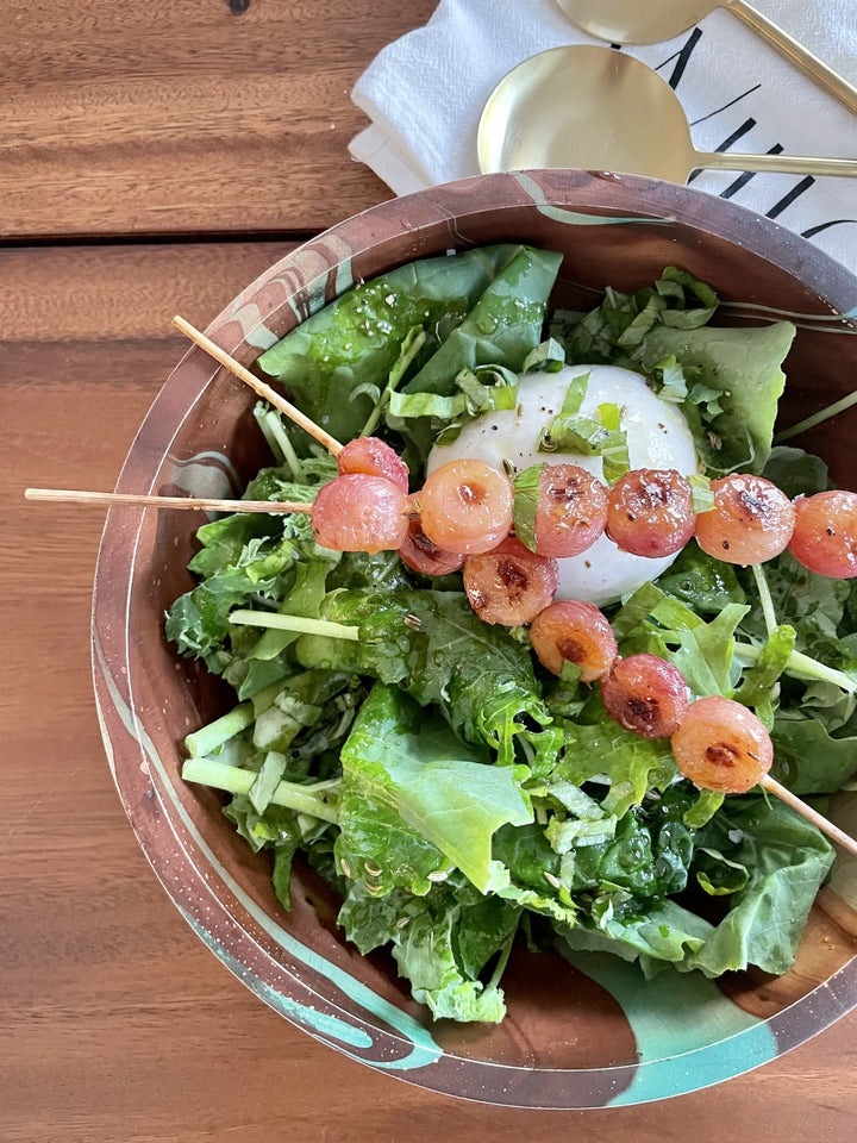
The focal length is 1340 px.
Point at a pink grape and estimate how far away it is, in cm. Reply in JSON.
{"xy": [510, 584], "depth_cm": 33.5}
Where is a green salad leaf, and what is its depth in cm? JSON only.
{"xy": [389, 317], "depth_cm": 36.7}
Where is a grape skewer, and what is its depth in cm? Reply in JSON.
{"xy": [258, 386], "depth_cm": 33.4}
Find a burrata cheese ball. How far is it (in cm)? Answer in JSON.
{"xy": [644, 451], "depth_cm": 36.5}
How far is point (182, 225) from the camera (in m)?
0.425
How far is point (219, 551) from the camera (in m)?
0.366
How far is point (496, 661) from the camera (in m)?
0.353
